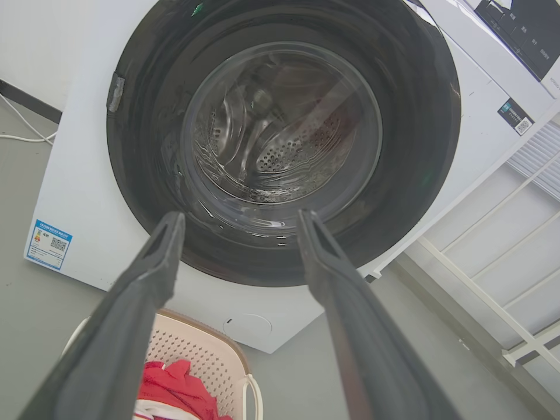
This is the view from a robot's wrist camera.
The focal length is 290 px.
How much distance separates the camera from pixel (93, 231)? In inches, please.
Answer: Roughly 19.3in from the viewpoint.
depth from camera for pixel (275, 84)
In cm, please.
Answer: Looks like 41.6cm.
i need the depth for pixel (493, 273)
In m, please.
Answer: 1.620m or so.
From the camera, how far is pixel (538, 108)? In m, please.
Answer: Roughly 0.447m from the viewpoint.
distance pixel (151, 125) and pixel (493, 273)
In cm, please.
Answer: 185.1cm
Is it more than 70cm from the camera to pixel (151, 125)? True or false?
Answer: false
